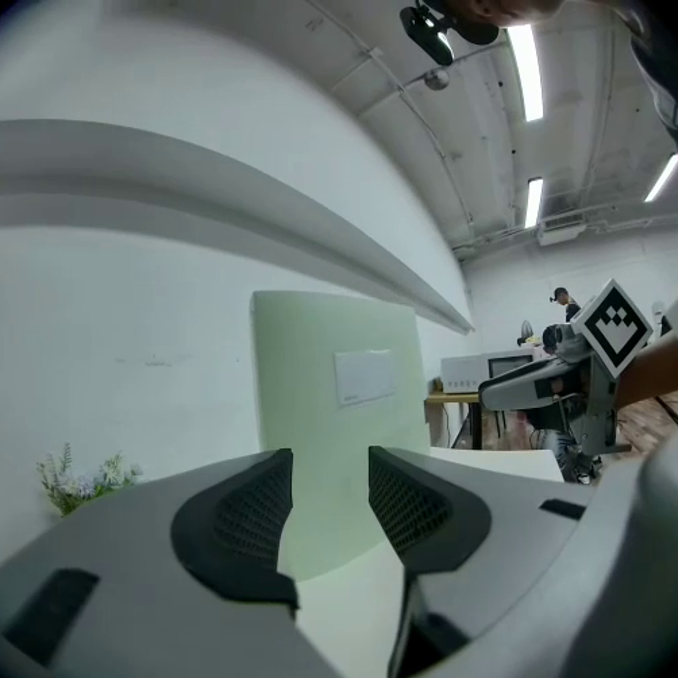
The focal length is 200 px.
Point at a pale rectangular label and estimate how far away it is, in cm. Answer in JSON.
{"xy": [365, 377], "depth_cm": 22.6}
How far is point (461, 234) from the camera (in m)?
3.148
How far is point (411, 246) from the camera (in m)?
1.155
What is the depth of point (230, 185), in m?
0.413
